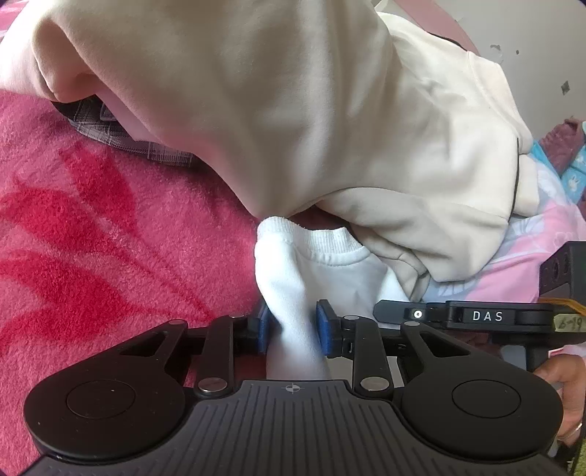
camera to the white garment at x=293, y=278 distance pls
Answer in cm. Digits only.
13.5
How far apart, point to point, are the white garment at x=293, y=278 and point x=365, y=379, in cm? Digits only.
7.6
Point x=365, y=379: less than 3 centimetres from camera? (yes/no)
No
